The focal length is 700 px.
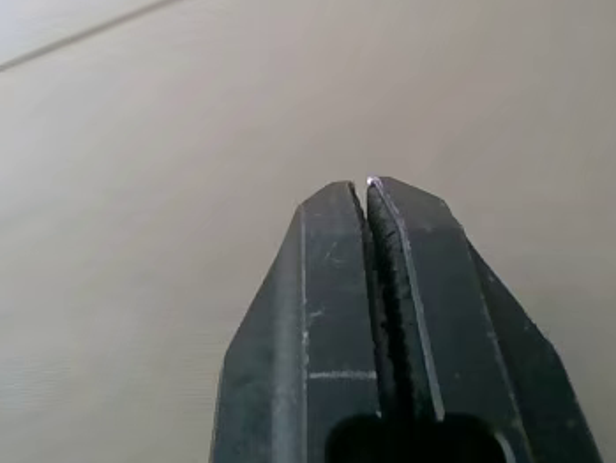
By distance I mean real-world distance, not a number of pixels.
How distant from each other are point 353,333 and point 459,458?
0.044 feet

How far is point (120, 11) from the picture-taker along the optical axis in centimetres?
15.7

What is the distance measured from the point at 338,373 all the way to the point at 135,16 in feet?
0.398

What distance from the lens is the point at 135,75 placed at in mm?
145

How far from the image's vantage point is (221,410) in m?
0.063

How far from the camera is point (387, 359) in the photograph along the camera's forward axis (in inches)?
2.54

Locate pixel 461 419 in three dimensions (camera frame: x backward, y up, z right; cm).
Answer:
(-5.8, -1.5, 1.2)

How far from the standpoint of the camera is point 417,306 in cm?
6.7

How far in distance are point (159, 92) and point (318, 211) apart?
0.072m

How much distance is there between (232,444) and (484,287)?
0.028m

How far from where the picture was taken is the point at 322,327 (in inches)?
2.54

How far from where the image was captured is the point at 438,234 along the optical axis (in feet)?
0.245

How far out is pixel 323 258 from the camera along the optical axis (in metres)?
0.072

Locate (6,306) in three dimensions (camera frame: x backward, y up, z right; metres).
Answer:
(-0.113, -0.012, -0.049)

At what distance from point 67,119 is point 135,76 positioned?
1.7cm

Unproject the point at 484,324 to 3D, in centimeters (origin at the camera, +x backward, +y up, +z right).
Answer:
(-6.5, -0.8, 1.6)

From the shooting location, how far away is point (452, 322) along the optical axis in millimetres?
65
